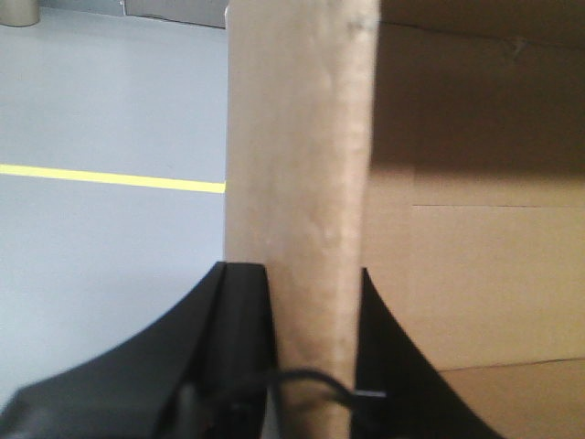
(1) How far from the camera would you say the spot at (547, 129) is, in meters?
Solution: About 0.364 m from the camera.
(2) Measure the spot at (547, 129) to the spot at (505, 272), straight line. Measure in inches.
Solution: It's about 4.7 in.
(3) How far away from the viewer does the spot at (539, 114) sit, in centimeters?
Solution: 36.2 cm.
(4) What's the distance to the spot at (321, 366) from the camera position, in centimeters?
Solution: 8.0 cm.
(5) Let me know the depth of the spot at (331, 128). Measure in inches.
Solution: It's about 3.3 in away.
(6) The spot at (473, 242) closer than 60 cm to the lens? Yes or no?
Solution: Yes.
